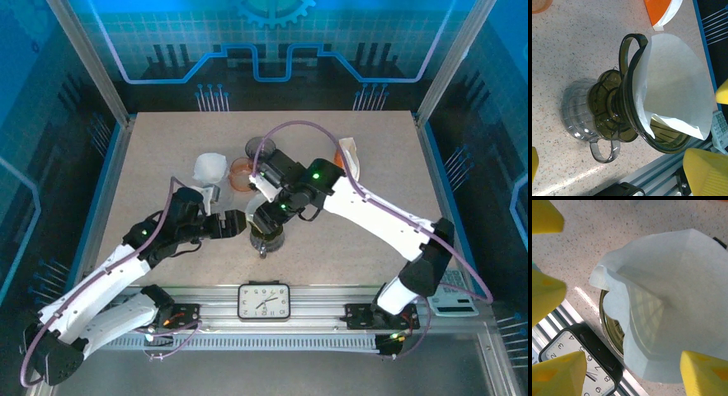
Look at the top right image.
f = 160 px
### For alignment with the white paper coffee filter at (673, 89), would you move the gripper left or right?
right

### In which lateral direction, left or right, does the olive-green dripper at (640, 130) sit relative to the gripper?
right

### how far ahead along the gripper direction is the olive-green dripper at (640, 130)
3.0 centimeters

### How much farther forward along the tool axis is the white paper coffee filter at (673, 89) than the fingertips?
9.9 centimeters

